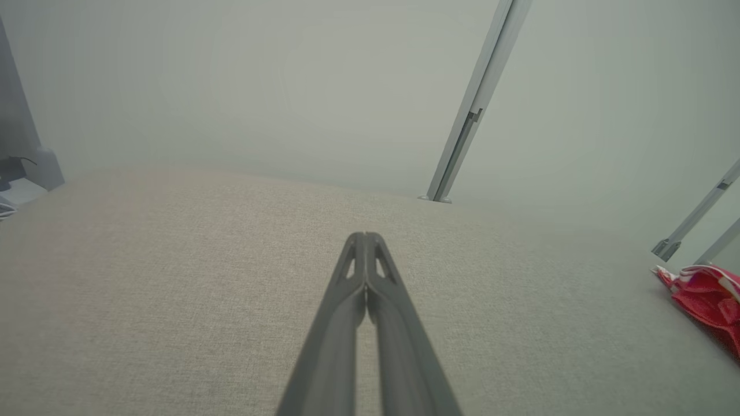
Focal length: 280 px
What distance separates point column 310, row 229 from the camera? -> It's roughly 14.0 in from the lens.
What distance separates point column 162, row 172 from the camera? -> It's roughly 16.1 in from the lens.
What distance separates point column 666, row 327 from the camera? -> It's roughly 14.3 in from the lens.
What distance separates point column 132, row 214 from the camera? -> It's roughly 12.3 in from the lens.
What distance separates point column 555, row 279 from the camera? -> It's roughly 15.2 in from the lens.
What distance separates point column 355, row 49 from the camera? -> It's roughly 24.1 in from the lens.
